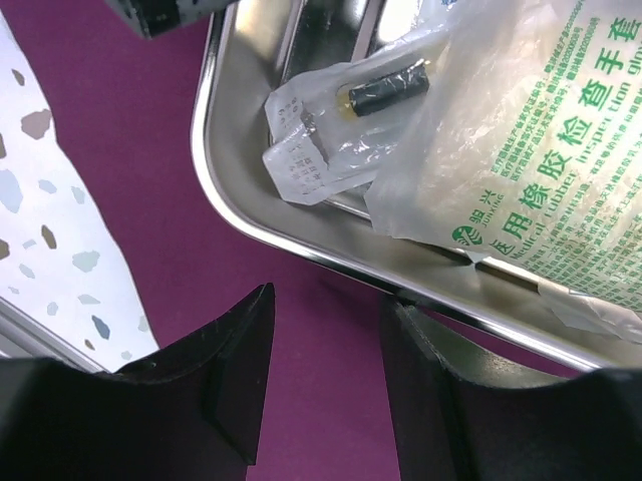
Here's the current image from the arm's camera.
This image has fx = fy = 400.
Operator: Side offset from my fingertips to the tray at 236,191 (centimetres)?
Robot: left 3.1
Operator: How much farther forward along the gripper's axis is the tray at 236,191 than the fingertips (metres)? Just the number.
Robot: 0.022
